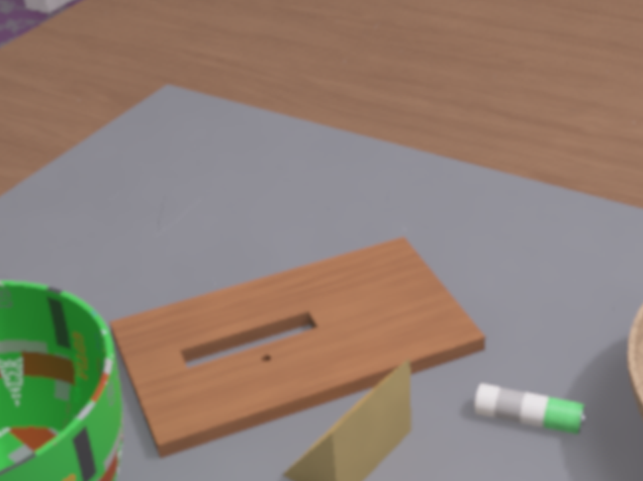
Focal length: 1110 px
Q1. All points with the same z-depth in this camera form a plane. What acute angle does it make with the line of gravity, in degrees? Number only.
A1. 36

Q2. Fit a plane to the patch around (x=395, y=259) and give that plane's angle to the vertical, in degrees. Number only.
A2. 90

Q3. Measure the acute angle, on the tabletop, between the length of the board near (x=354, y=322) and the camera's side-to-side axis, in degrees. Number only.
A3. 21

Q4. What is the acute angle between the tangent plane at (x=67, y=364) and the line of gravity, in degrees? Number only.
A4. 10

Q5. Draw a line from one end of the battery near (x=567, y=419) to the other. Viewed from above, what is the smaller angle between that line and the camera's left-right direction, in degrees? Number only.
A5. 21

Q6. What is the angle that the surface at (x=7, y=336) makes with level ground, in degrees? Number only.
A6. 84

